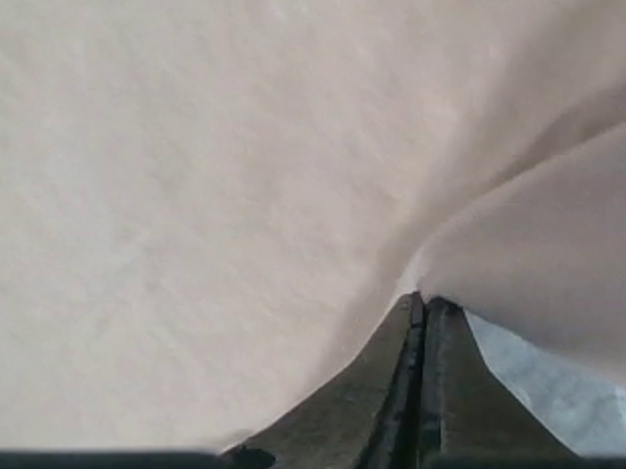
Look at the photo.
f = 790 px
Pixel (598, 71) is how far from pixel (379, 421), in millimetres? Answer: 104 mm
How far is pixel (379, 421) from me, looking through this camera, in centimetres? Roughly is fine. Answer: 9 cm
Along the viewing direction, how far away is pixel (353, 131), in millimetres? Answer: 190 mm
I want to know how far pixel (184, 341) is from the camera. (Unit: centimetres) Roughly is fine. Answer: 25 cm
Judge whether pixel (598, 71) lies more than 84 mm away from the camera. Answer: yes
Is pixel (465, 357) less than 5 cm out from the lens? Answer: no
